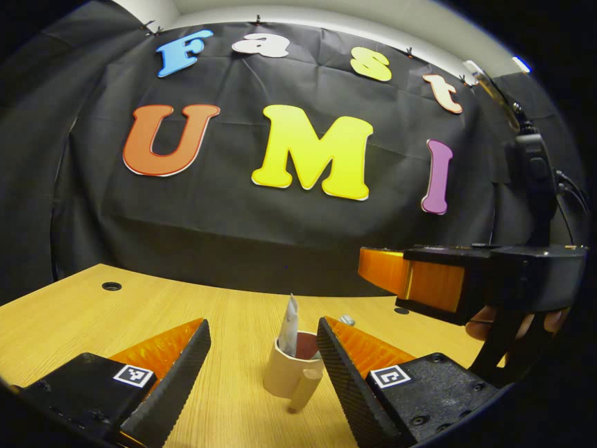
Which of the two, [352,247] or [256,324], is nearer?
[256,324]

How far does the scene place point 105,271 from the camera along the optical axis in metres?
0.415

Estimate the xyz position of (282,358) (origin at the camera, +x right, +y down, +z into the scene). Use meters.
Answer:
(-0.012, 0.162, 0.197)

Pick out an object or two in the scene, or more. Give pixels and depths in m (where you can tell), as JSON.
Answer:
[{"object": "beige cup", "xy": [286, 374], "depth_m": 0.193}, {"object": "pale toothpaste tube", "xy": [288, 324]}, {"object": "wooden desktop", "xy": [105, 317], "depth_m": 0.243}]

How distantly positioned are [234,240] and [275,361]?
1.343 feet

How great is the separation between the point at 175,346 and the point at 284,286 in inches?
20.98

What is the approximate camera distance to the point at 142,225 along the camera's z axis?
19.69 inches

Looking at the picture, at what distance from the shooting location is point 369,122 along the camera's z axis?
64.9cm

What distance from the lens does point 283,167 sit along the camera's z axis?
585mm

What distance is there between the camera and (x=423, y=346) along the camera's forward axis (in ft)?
1.152

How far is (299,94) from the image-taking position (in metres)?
0.595

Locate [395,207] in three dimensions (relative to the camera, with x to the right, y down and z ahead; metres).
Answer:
(0.308, -0.060, 0.653)

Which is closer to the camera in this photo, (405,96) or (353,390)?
(353,390)

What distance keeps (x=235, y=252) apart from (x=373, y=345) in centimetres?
51.0

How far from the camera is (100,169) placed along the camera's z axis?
450 millimetres

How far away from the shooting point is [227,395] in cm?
18.1

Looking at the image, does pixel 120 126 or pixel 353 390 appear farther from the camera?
pixel 120 126

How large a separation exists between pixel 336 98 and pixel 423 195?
0.466 meters
